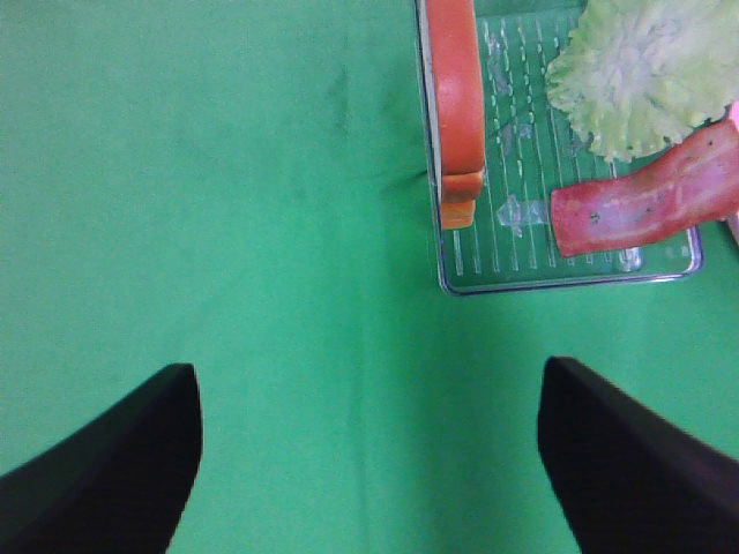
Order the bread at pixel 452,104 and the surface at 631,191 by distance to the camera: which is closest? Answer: bread at pixel 452,104
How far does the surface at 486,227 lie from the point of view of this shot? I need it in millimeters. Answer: 345
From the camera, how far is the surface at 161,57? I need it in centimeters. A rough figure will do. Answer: 37
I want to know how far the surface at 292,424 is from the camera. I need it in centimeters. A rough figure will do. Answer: 33
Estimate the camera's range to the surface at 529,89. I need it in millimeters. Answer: 359
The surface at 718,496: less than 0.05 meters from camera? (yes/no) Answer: no
